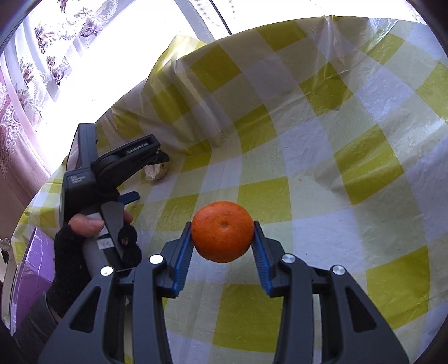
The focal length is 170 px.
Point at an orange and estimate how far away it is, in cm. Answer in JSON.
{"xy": [221, 226], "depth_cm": 10.1}
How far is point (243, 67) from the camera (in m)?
0.196
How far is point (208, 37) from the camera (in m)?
0.237
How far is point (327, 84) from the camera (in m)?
0.156
